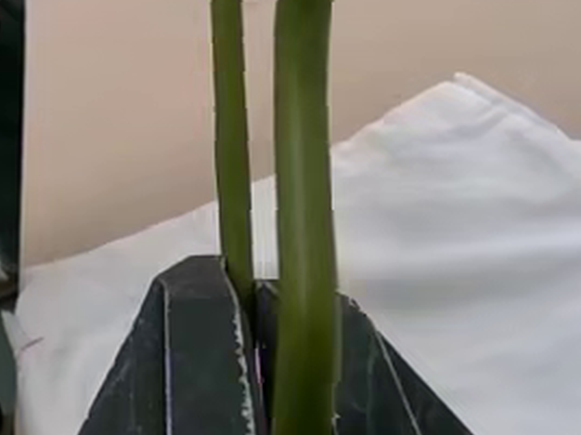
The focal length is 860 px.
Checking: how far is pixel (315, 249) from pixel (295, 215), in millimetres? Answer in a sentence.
The 3D distance between pixel (315, 249) and pixel (295, 215) comes to 3 millimetres.
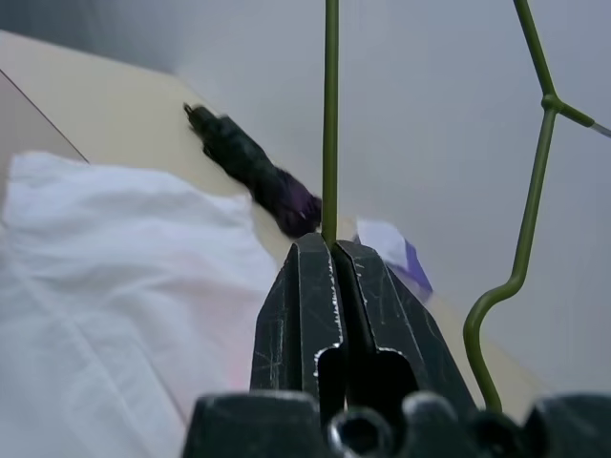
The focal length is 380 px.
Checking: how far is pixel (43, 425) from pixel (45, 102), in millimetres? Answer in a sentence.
The 3D distance between pixel (43, 425) and pixel (45, 102) comes to 419 millimetres.
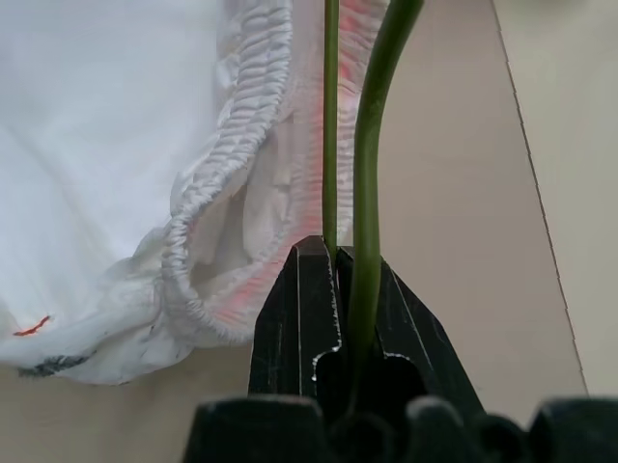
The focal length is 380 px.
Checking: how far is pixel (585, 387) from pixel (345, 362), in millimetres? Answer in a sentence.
The 3D distance between pixel (585, 387) and pixel (345, 362) comes to 215 millimetres.
